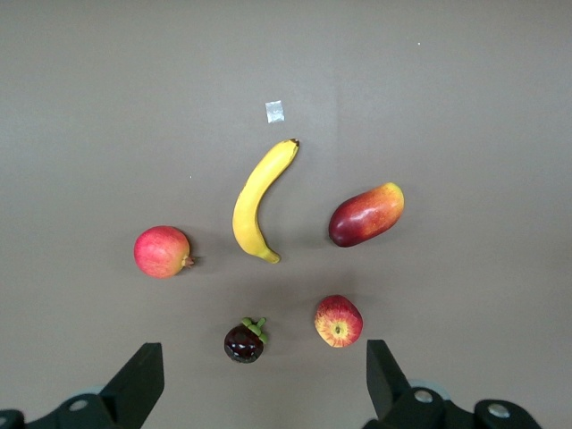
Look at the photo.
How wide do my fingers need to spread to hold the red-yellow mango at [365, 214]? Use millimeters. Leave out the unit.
63
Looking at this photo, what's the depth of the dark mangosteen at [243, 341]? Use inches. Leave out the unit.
20.5
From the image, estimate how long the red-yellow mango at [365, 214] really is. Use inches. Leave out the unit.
4.6
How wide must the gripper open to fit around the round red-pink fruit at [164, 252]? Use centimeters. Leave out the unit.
7.9
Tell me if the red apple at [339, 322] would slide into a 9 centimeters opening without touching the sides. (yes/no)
Yes
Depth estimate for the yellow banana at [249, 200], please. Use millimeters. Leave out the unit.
508
